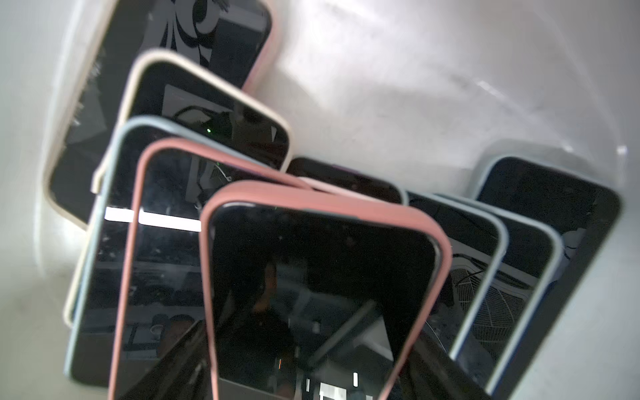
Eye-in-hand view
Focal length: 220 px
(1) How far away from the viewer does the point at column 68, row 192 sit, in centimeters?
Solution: 12.8 centimeters.
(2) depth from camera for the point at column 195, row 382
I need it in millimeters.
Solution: 60 millimeters.
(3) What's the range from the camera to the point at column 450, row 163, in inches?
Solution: 5.1 inches.
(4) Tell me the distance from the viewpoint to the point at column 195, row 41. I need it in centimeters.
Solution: 10.1 centimeters.
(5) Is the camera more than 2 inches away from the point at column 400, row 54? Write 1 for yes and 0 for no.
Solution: 1
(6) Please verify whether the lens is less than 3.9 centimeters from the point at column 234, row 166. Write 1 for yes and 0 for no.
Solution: 0
